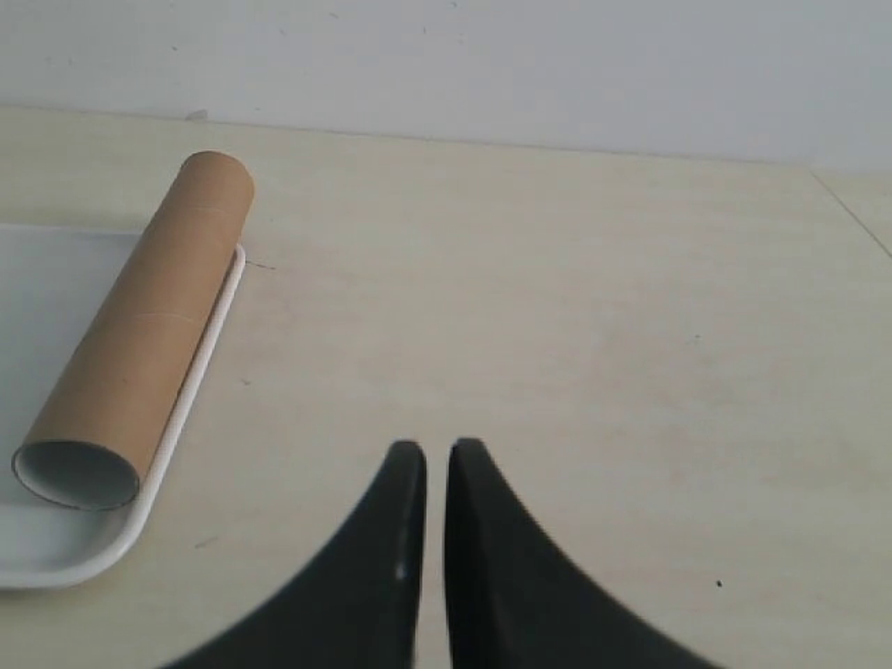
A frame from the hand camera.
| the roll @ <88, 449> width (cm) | 5.0 |
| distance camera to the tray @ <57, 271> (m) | 0.438 |
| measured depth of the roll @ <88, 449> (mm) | 307 |
